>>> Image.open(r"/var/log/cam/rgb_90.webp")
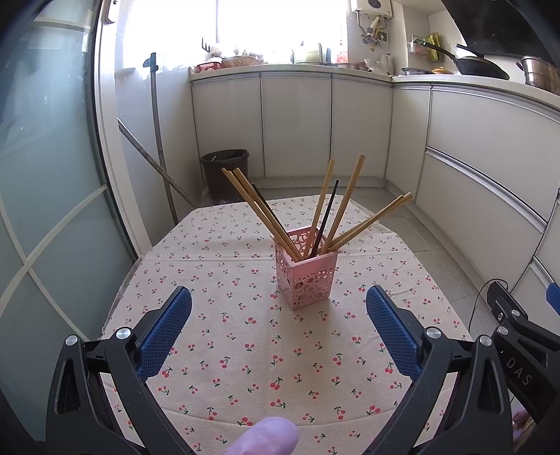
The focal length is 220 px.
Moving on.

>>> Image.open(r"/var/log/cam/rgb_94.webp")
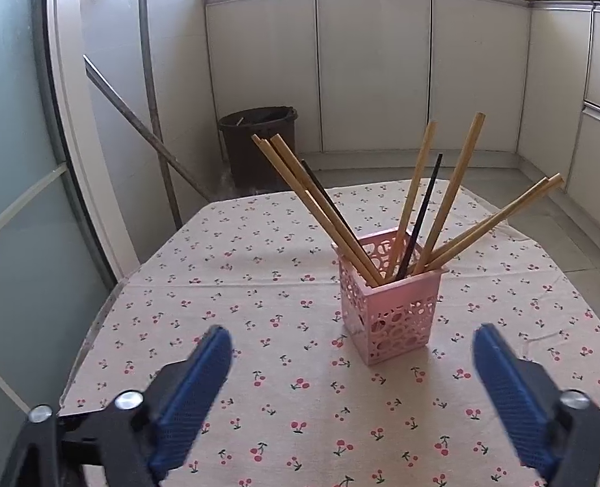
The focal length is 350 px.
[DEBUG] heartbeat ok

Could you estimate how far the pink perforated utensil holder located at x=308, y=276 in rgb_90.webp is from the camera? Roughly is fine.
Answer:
About 29 centimetres from the camera.
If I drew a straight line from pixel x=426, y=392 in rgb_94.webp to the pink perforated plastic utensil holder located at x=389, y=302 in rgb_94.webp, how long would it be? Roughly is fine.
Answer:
About 10 centimetres apart.
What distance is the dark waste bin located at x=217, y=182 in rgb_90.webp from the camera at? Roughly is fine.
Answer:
It's about 103 centimetres away.
